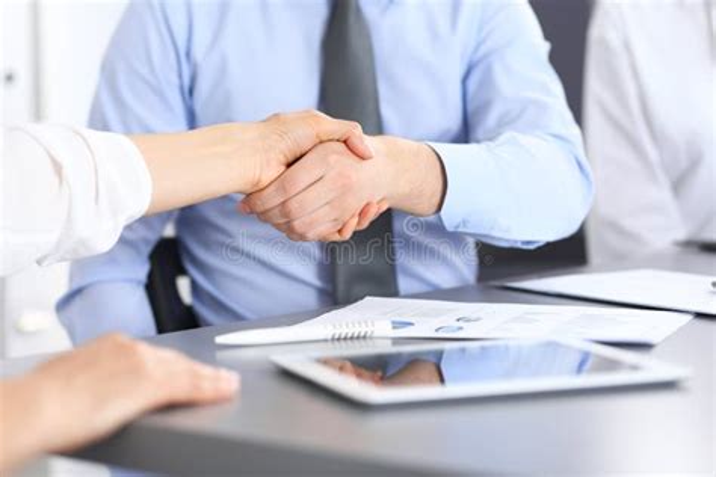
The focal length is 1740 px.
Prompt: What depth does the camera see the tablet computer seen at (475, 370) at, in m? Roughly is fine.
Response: 1.10 metres

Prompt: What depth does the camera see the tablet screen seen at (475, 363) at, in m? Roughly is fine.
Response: 1.12 metres

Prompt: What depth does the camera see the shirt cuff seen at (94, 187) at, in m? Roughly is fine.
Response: 1.21 metres

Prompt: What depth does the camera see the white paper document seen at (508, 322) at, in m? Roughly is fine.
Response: 1.30 metres

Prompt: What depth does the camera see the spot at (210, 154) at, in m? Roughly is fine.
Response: 1.37 metres

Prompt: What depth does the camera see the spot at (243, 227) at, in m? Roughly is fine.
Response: 1.67 metres

